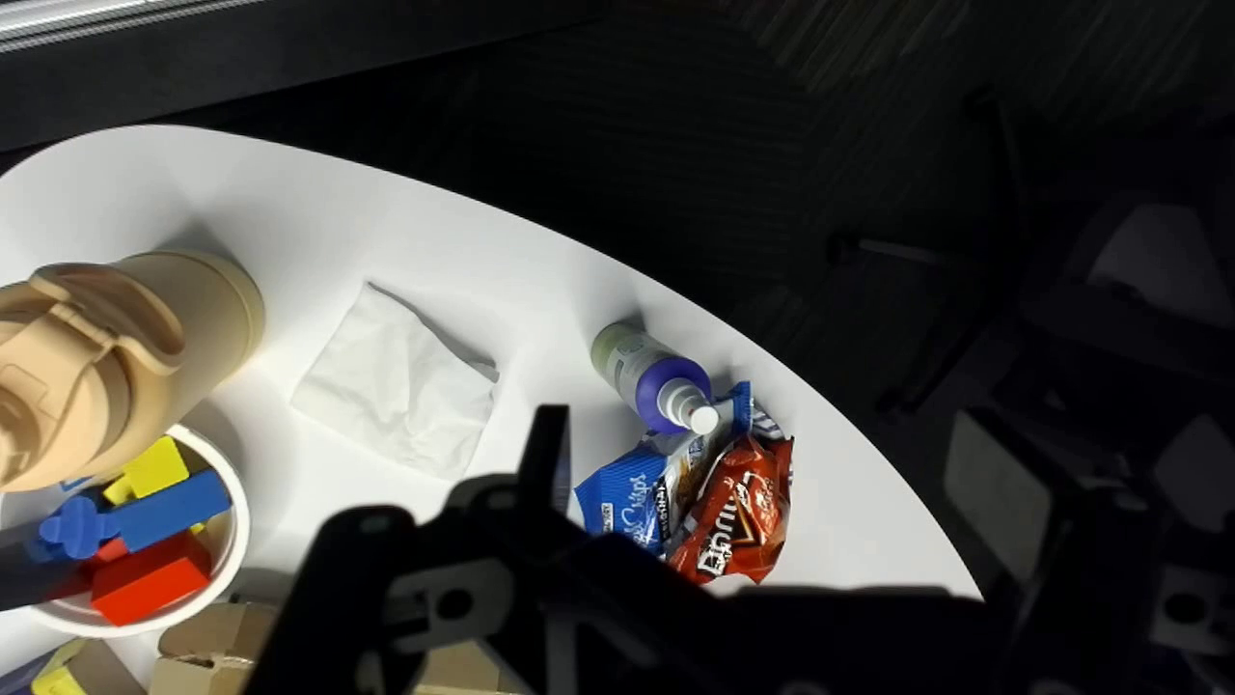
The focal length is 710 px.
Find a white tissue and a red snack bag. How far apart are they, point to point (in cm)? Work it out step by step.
White tissue: pixel (388, 389), depth ≈ 52.8 cm
Red snack bag: pixel (739, 514), depth ≈ 55.1 cm
Difference in the image plane ≈ 28.4 cm
Depth difference = 55.1 - 52.8 = 2.3 cm
Distance = √(difference in the image plane² + depth difference²) = √(28.4² + 2.3²) = 28.5 cm
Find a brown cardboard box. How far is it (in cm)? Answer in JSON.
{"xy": [212, 645], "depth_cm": 46.6}
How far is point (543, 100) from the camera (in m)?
1.296
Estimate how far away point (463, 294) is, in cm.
54.2
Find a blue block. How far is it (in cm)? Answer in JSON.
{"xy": [151, 517], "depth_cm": 44.5}
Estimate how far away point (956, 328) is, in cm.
162.1
